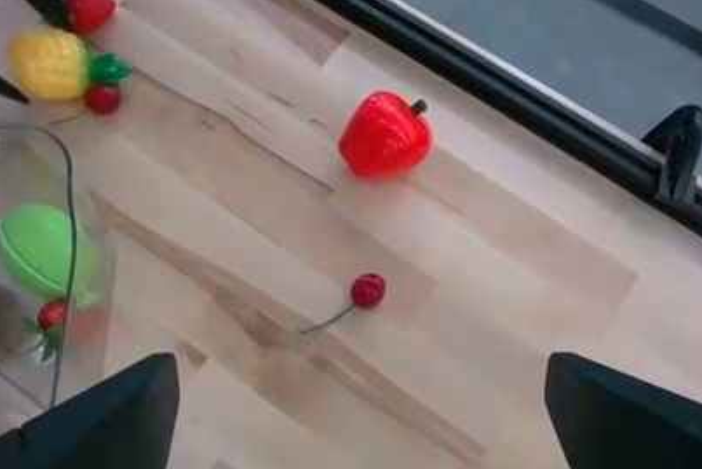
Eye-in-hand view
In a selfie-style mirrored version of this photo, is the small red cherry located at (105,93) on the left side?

no

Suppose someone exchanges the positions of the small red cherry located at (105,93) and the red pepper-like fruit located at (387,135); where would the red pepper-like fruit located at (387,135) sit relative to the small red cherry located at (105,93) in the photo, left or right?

left

